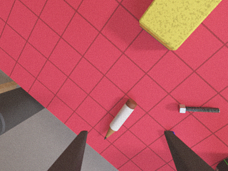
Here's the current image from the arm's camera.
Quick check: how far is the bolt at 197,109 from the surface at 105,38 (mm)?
178 mm.

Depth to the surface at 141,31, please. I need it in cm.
18.9 cm.

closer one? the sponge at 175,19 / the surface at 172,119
The sponge at 175,19.

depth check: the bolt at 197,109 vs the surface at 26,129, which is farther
The surface at 26,129.

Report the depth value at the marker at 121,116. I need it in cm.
21.5 cm.

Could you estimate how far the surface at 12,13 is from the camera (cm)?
22.3 cm.

